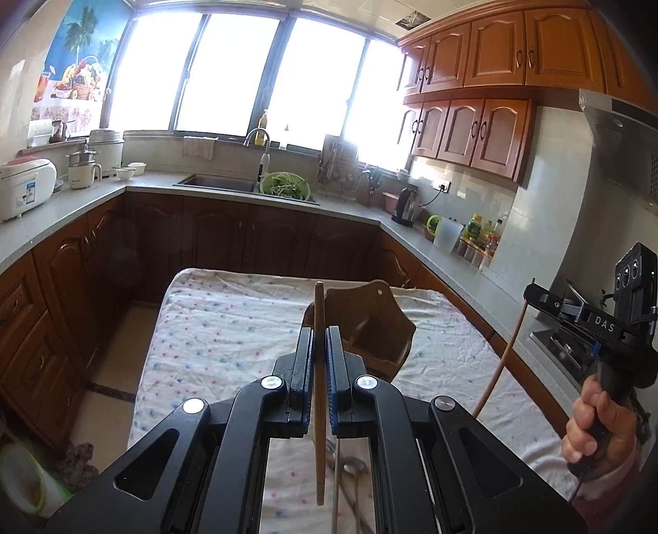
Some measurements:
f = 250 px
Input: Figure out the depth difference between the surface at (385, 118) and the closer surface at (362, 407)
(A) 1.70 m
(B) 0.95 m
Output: A
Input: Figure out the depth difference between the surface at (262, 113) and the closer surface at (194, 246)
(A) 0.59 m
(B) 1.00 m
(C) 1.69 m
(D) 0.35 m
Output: D
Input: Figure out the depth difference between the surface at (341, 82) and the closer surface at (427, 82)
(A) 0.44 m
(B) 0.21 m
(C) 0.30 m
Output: A
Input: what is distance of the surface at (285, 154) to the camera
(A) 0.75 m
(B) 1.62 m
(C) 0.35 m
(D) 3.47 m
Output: B
